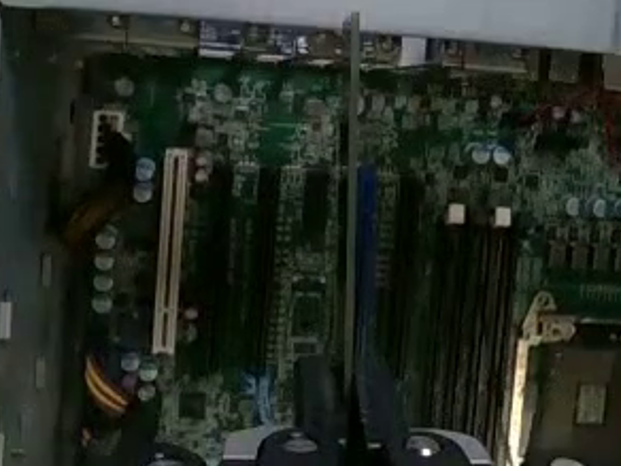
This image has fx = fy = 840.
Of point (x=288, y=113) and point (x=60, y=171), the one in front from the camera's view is point (x=60, y=171).
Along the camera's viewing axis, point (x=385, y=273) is thirty-eight centimetres out.
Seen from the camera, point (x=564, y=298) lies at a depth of thirty-nine centimetres.
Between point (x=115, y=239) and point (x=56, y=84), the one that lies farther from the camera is point (x=115, y=239).
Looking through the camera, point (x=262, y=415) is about thirty-eight centimetres away.
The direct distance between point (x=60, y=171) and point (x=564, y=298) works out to twenty-three centimetres.
